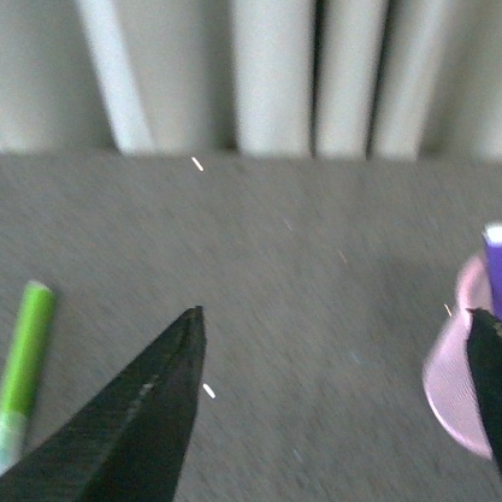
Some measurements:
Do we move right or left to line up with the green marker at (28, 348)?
left
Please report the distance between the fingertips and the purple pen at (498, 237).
Around 19.0 cm to the purple pen at (498, 237).
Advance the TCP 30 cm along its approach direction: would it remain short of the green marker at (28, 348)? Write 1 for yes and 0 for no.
0
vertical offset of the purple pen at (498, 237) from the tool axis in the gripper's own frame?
The gripper should go 6.6 cm down.
